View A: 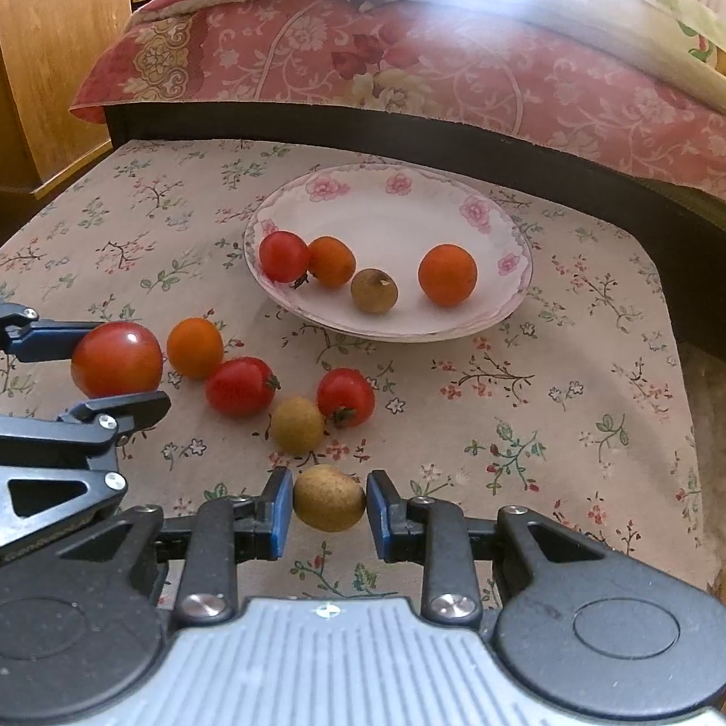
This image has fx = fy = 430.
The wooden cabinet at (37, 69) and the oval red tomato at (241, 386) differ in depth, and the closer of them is the oval red tomato.
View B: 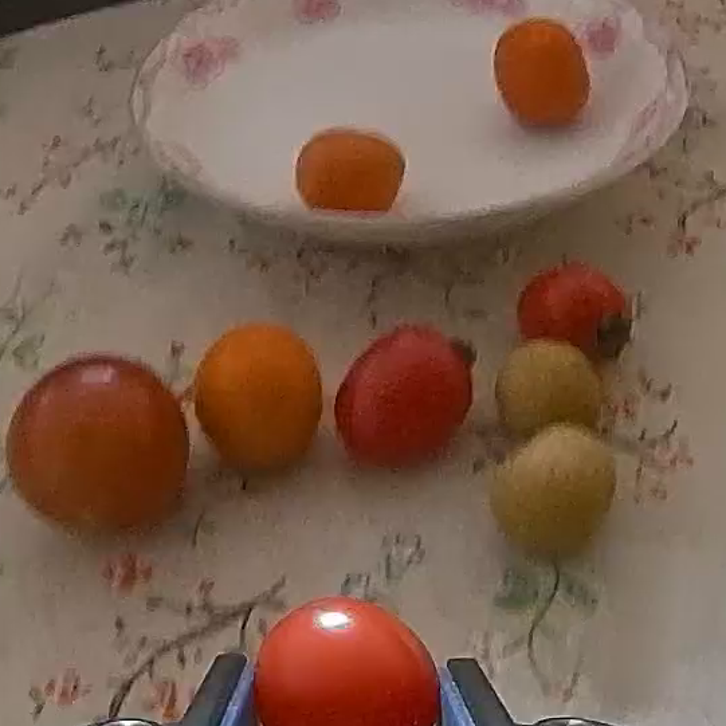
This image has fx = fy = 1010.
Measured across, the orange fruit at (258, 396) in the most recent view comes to 3.1 centimetres.
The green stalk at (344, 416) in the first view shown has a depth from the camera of 19.7 centimetres.
